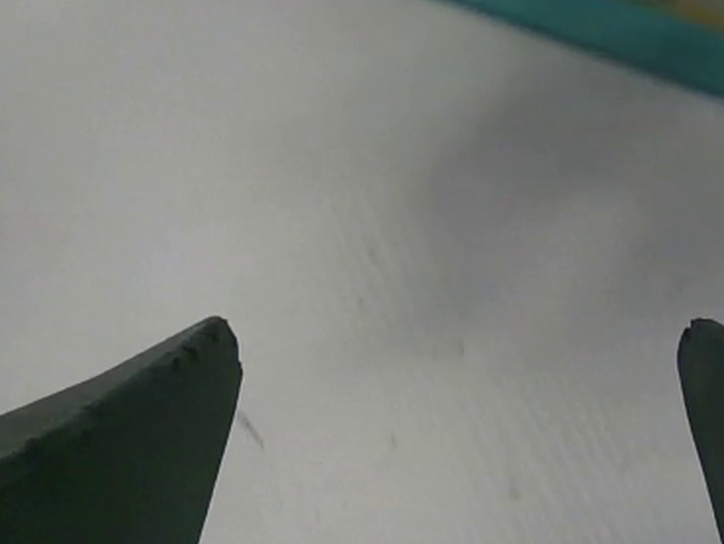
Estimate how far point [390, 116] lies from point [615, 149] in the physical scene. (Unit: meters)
~0.065 m
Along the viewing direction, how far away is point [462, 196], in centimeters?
~21.5 cm
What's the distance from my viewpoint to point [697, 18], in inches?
~6.8 in
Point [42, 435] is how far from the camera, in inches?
~3.7 in
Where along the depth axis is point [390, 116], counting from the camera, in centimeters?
~21.8 cm
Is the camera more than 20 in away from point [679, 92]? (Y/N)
N
